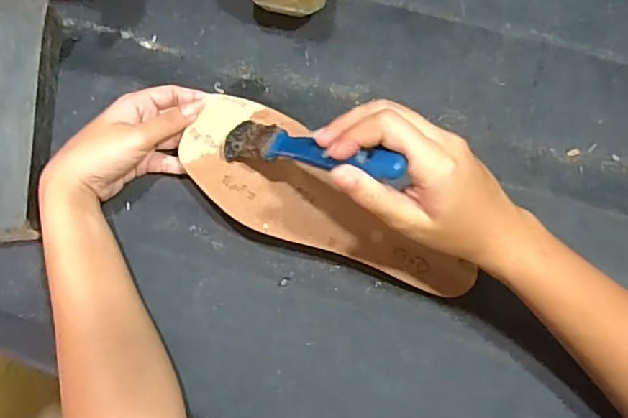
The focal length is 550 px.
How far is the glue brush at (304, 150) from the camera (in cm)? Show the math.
Edges: (225, 138), (407, 167)
Actual size across the line of sight ≈ 11.6 cm
Apparent size = sqrt((407 - 225)^2 + (167 - 138)^2) = 184 px
Depth = focal length * actual size / apparent size = 550 * 11.6 / 184 = 34.7 cm
